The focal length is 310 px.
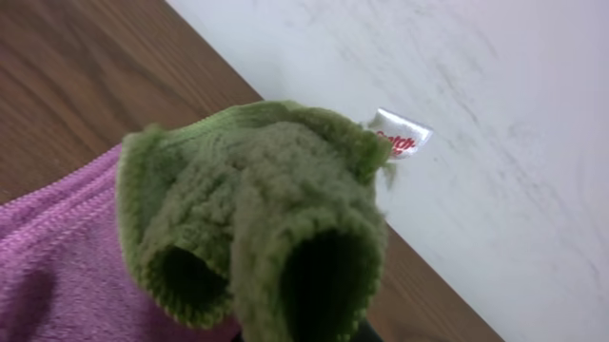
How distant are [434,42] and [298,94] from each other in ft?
0.469

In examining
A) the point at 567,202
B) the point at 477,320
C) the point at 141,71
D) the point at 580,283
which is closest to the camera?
the point at 141,71

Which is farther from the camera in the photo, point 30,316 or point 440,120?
point 440,120

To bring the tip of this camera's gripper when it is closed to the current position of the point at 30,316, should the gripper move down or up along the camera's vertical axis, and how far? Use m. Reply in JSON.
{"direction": "down", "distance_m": 0.040}

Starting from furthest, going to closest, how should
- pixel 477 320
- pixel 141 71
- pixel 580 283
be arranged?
pixel 477 320 → pixel 580 283 → pixel 141 71

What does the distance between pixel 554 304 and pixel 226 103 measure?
46.4 centimetres

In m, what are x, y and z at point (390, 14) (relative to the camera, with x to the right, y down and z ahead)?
(0.072, -0.135, 0.263)

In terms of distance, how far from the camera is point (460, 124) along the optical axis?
295 mm

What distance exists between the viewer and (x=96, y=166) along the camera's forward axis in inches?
8.10

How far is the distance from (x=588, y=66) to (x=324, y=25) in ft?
0.698

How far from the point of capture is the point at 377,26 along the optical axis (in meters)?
0.272

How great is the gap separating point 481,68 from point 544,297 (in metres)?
0.315

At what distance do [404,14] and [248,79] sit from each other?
0.162 m

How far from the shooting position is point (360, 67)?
11.79 inches

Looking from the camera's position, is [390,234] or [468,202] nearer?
[468,202]

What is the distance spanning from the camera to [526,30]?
0.233 meters

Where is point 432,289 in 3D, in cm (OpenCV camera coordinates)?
(15.8, 14.8, 38.6)

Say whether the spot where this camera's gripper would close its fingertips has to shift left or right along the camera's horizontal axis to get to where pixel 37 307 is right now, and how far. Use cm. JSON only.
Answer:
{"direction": "left", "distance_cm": 13.7}

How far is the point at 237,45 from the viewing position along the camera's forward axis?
1.050 feet

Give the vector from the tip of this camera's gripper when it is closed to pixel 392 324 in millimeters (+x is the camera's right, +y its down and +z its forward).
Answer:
(92, 128, 229)

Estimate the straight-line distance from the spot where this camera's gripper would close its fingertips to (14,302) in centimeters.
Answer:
16.0

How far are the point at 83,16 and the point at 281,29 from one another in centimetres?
16.5

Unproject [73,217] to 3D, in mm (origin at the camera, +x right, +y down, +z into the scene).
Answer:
(-136, 27, 179)

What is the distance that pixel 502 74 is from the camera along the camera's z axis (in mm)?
256

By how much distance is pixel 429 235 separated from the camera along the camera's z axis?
388 mm

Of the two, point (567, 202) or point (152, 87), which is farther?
point (567, 202)

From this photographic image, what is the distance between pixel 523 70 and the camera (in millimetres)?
248
